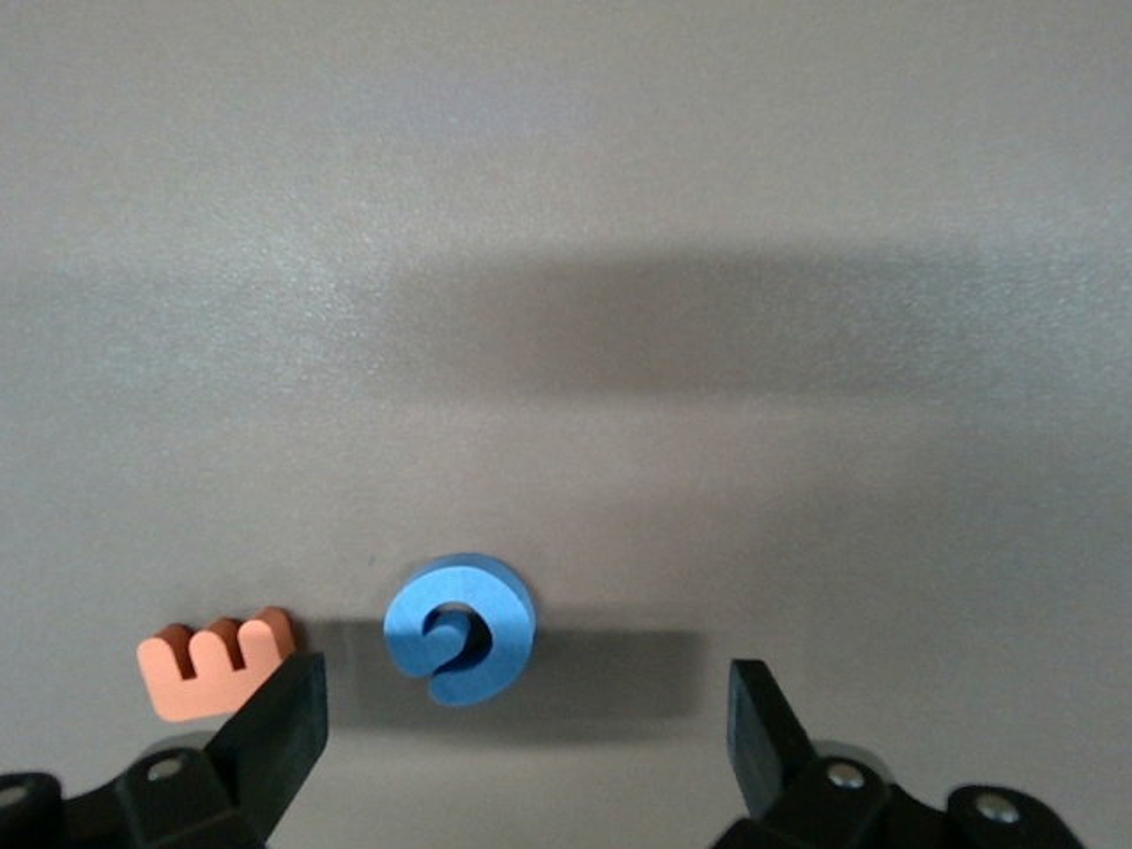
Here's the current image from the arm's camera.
(1) The round blue letter seen at x=462, y=630 — how wide is it in reality? Use inches.
Solution: Just about 1.3 inches.
(2) I'm wondering how far the round blue letter seen at x=462, y=630 is from the orange letter seen at x=216, y=660. Use inches.
Solution: I get 2.2 inches.
